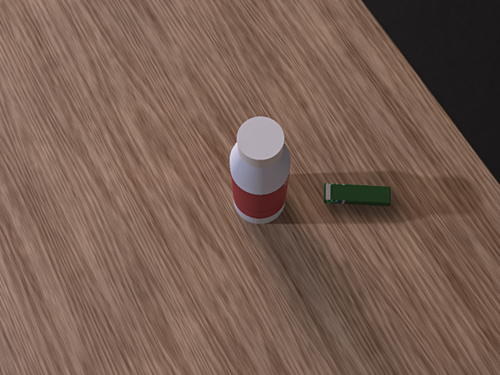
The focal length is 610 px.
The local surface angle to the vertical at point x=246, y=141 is 90°.
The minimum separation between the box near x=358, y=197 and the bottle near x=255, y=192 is 3.1 cm.
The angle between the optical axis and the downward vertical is 20°.
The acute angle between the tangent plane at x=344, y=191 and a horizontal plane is 0°.
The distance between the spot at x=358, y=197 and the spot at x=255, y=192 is 11.0 cm.
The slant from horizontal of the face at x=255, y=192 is 89°.
